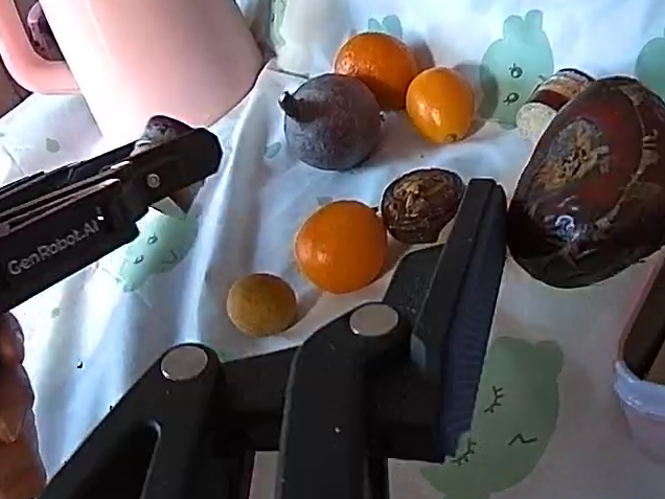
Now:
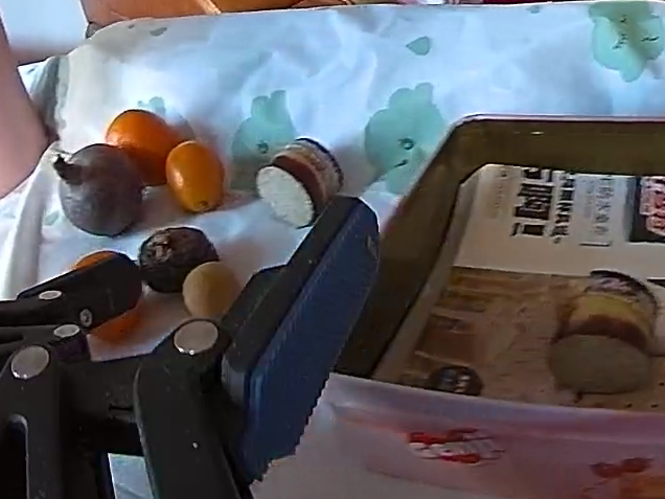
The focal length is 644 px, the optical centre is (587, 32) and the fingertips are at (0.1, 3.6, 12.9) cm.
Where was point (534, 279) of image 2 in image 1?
out of view
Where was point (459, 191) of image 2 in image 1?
out of view
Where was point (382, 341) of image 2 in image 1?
out of view
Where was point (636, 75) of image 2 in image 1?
out of view
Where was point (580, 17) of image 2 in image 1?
out of view
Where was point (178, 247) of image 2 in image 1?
[430, 196]
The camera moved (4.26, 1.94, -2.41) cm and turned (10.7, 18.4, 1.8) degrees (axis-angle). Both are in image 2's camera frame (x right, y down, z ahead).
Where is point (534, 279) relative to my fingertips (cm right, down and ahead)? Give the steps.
Match in image 1: out of view, so can't triangulate
Depth ~ 24.3 cm
Right of the camera ~ -2.1 cm
Down from the camera ~ 9.9 cm
From the fingertips = (right, down, depth) - fingertips = (-2.1, 9.9, 24.3) - (0.1, 3.6, 12.9) = (-2.2, 6.3, 11.4) cm
Between the fingers? no
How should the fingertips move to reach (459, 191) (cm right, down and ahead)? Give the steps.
Match in image 1: out of view, so can't triangulate
Depth ~ 28.4 cm
Right of the camera ~ -5.8 cm
Down from the camera ~ 7.3 cm
From the fingertips = (right, down, depth) - fingertips = (-5.8, 7.3, 28.4) - (0.1, 3.6, 12.9) = (-5.9, 3.7, 15.5) cm
Between the fingers? no
